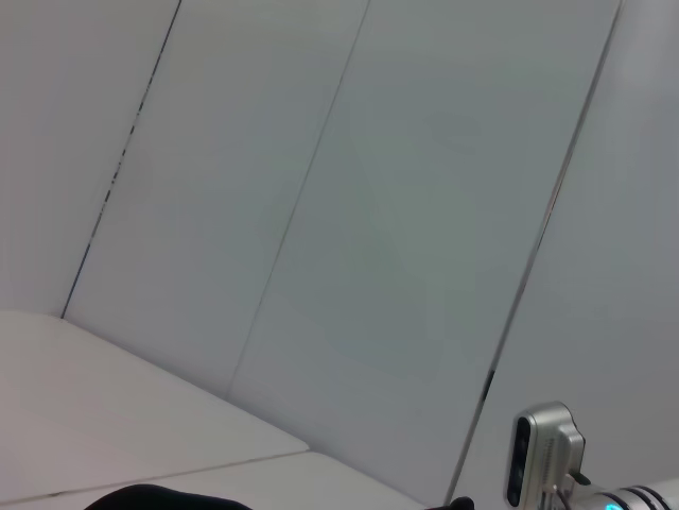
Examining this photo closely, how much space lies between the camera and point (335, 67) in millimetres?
1034

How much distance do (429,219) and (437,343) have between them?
7.01 inches

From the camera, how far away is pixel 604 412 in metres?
0.803

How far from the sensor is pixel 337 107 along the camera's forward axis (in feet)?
3.354

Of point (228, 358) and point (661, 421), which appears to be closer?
point (661, 421)

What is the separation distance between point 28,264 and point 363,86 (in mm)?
629

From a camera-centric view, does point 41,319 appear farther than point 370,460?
Yes

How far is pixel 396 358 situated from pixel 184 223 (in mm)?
446

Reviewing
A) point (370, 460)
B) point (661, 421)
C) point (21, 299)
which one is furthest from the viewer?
point (21, 299)

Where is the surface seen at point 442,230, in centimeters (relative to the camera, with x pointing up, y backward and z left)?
(4.2, -92.1, -15.8)

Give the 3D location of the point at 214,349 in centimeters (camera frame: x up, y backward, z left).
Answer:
(-14.6, -105.4, 19.1)

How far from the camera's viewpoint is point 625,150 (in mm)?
834

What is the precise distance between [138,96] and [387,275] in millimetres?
592

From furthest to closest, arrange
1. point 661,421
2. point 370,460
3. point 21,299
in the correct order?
point 21,299 > point 370,460 > point 661,421

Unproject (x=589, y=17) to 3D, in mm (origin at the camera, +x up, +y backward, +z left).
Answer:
(325, -878, -346)

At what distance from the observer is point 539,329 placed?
847mm

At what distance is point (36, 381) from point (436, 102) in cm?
65.5

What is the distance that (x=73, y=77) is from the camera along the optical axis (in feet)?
3.507

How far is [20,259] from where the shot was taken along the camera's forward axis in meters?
1.080

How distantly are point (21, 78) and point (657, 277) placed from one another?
941 millimetres

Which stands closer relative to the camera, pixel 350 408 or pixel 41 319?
pixel 350 408

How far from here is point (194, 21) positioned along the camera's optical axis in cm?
116.9

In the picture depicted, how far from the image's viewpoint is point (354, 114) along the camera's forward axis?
100.8 centimetres
